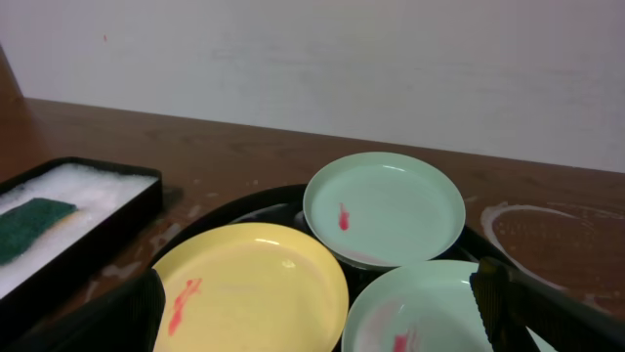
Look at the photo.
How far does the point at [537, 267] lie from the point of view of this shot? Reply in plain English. 0.333 metres from the camera.
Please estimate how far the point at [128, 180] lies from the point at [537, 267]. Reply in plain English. Somewhere around 0.503 metres.
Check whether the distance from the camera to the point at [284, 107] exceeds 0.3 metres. yes
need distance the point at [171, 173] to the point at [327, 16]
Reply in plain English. It comes to 0.367 metres.
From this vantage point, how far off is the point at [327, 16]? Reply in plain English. 0.536 metres from the camera.
